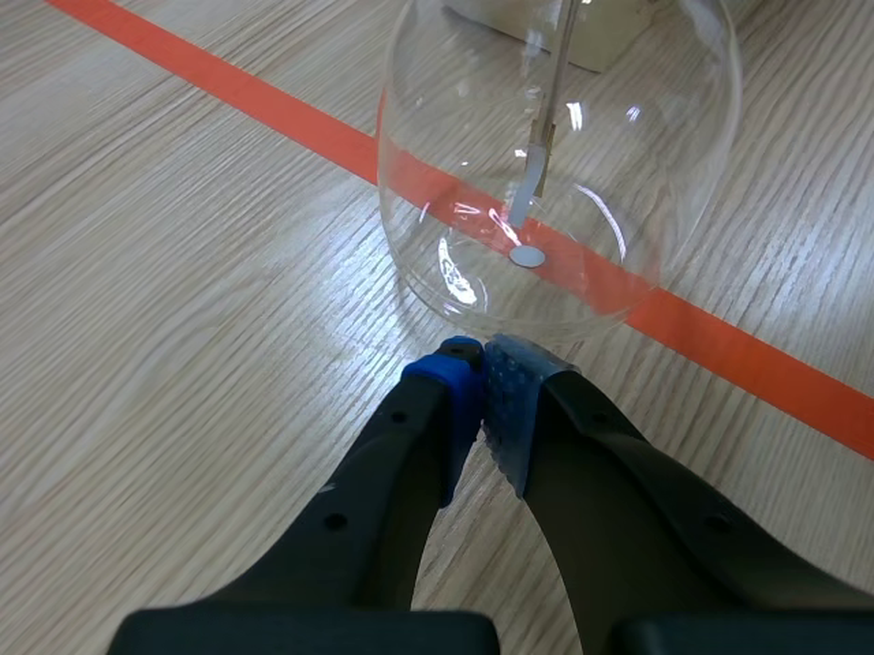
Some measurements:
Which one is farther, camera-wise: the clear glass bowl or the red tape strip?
clear glass bowl
